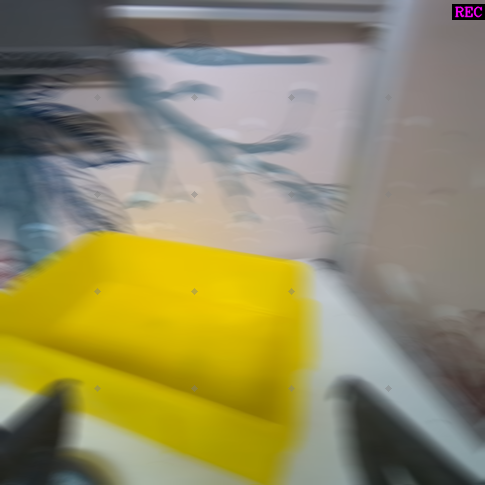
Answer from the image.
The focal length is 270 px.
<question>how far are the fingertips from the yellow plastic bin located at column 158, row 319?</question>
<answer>The yellow plastic bin located at column 158, row 319 lies roughly 14.0 inches from the fingertips.</answer>
